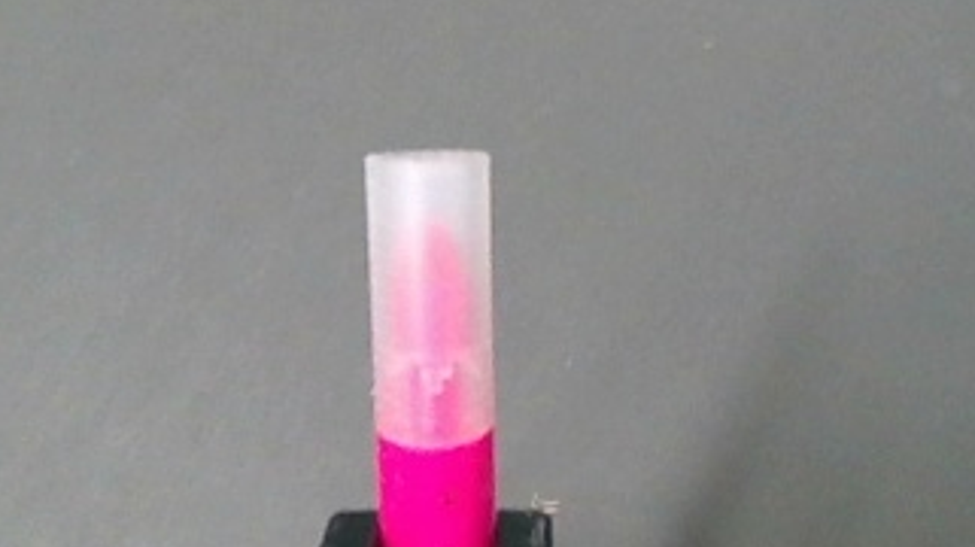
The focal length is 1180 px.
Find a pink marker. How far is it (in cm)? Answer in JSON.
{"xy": [429, 238], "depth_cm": 14.1}
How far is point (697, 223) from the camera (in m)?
0.378
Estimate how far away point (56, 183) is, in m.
0.376
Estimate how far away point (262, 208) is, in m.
0.375
